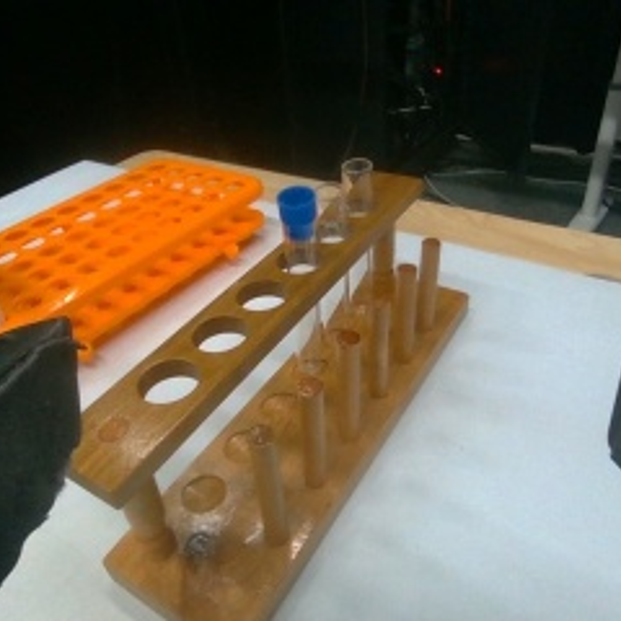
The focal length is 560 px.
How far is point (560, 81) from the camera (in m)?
1.92
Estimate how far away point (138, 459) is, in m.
0.17
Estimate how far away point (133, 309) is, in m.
0.36
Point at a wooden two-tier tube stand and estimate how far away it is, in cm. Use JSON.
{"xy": [216, 549], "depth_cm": 22.3}
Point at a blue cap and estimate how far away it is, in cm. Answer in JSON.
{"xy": [296, 200], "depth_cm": 23.6}
